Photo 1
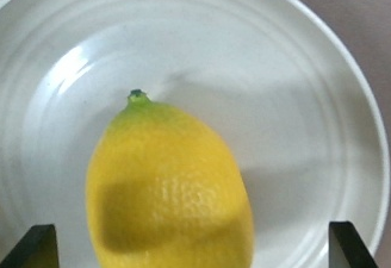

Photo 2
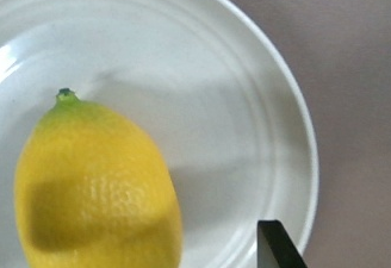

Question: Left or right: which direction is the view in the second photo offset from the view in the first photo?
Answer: right

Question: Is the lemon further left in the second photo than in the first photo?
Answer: yes

